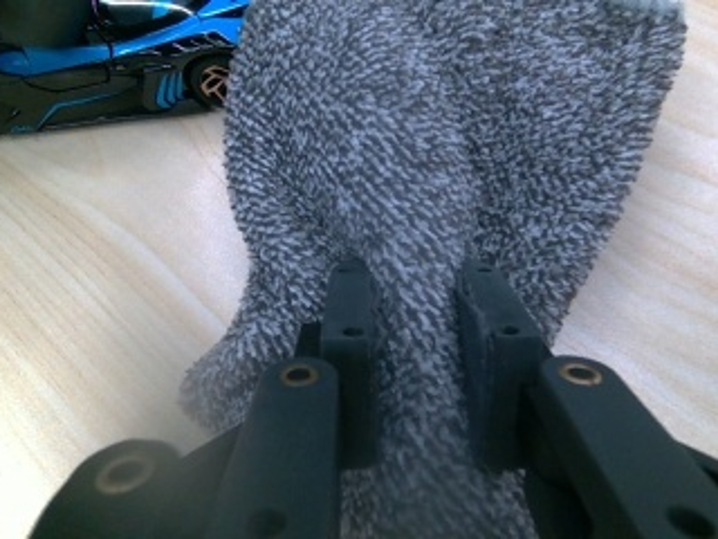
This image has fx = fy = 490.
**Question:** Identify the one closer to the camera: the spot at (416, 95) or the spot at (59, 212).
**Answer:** The spot at (416, 95).

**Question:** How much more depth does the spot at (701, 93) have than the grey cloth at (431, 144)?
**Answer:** 0.040m.

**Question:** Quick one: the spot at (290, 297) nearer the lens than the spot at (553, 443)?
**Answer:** No.

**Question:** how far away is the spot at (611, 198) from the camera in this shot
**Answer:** 0.096m.

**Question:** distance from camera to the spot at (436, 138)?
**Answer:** 0.099m.

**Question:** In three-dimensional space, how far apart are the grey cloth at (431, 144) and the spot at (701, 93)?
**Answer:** 0.097m.

